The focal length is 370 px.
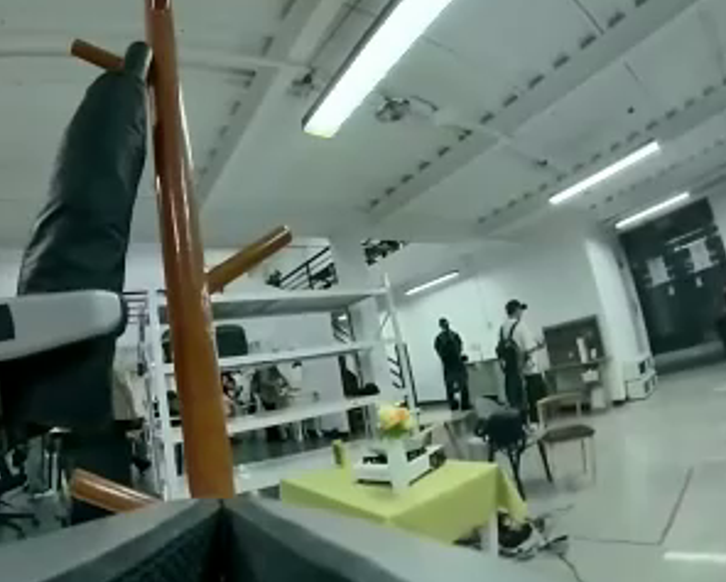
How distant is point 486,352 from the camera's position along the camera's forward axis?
5468 millimetres

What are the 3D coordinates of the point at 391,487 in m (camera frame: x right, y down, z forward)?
(0.140, 0.724, 1.329)

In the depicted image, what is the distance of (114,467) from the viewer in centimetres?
176.8

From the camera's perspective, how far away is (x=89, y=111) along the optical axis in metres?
0.20

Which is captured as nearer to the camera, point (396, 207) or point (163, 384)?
point (163, 384)

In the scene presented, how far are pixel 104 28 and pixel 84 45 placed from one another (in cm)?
153.9

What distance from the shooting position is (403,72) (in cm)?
215.6

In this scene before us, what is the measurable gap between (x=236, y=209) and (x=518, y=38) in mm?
2438

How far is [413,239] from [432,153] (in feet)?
3.92

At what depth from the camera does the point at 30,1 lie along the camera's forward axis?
86.0cm

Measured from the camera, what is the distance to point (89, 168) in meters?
0.19

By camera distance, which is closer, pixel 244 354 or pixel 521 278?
pixel 244 354

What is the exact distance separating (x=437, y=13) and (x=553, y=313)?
4.52 meters

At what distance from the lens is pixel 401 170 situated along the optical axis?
3312 mm

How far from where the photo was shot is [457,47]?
206.8 centimetres

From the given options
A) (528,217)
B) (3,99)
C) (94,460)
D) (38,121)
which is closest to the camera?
(3,99)

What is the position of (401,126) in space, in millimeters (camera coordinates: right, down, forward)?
(317, -1175, 2683)

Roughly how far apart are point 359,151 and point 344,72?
1.26 metres

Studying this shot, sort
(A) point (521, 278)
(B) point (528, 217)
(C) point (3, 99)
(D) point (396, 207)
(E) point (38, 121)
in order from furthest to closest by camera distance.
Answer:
1. (A) point (521, 278)
2. (B) point (528, 217)
3. (D) point (396, 207)
4. (E) point (38, 121)
5. (C) point (3, 99)

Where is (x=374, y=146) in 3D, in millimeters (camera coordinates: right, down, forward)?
(120, -1093, 2827)

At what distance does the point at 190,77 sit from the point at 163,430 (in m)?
1.91

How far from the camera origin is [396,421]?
1.25m
